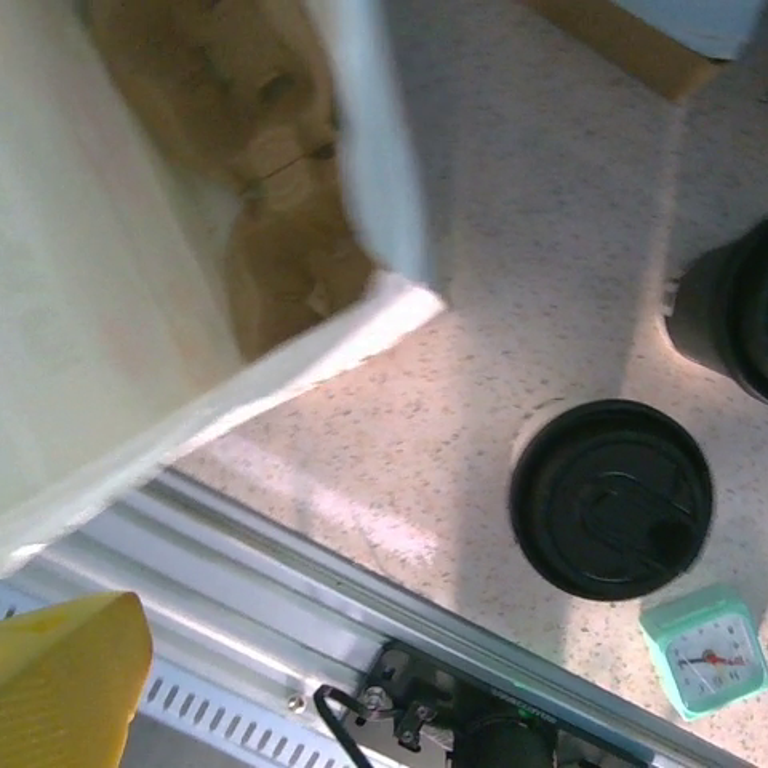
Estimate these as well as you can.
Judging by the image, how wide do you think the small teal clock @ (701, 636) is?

2.5 inches.

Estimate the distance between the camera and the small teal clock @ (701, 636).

14.8 inches.

